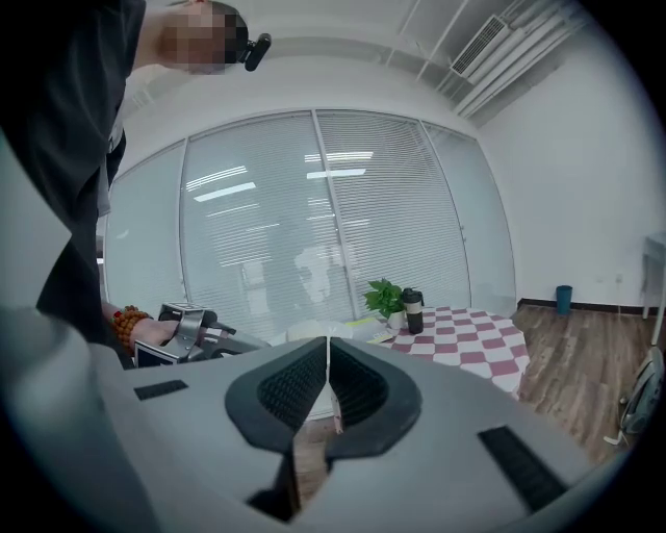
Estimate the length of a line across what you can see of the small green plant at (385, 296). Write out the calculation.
Physical size ~ 14.7 cm
Edge pixels: (379, 312), (391, 284)
Size in the image = sqrt((391 - 379)**2 + (312 - 284)**2) = 30 px
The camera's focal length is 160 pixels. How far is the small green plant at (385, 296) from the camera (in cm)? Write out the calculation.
Depth = focal length * physical size / size in the image = 160 * 14.7 / 30 = 78.4 cm
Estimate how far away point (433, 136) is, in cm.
119.5
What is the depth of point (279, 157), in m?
0.961
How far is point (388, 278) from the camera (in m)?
1.032
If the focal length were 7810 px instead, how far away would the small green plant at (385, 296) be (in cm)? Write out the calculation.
Depth = focal length * physical size / size in the image = 7810 * 14.7 / 30 = 3826.9 cm
